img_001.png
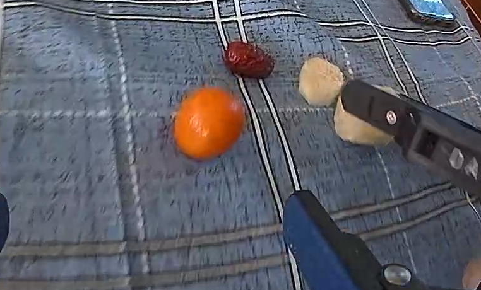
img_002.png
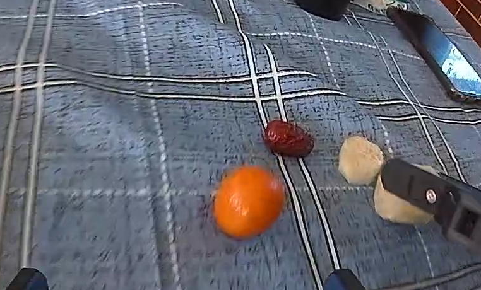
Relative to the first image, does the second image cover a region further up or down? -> Up
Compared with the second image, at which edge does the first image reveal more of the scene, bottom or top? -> Bottom
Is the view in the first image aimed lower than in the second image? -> Yes
